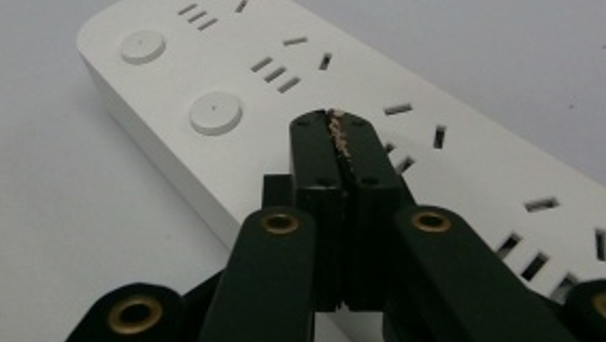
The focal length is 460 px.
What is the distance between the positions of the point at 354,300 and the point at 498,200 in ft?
0.157

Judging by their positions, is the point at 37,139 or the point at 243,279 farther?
the point at 37,139

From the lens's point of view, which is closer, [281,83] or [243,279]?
[243,279]

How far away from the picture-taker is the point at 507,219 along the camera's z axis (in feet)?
0.351

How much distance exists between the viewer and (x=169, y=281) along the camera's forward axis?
0.137 meters

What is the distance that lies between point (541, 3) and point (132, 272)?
203mm

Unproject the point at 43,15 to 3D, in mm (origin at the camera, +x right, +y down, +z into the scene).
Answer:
(-137, -82, 232)

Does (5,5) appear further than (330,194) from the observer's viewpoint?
Yes

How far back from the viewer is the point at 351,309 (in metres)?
0.085

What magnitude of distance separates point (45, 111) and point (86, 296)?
3.58 inches

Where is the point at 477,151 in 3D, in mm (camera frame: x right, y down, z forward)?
(45, -5, 120)

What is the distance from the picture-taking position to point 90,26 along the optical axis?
0.163m

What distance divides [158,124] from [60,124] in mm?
72

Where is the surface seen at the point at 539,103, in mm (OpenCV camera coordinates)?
(86, -25, 171)

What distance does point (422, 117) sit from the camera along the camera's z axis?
5.04 inches

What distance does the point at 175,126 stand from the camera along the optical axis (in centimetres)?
13.3

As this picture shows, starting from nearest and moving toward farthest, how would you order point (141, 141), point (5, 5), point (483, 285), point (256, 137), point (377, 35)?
point (483, 285) → point (256, 137) → point (141, 141) → point (377, 35) → point (5, 5)

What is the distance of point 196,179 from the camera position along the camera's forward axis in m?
0.123

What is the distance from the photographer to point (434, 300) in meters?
0.062

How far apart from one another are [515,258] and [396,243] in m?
0.041

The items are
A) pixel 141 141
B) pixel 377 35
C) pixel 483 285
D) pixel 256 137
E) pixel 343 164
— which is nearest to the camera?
pixel 483 285

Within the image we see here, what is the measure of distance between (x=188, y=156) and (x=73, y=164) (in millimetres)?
68

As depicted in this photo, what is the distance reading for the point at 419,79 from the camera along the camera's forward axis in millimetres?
138
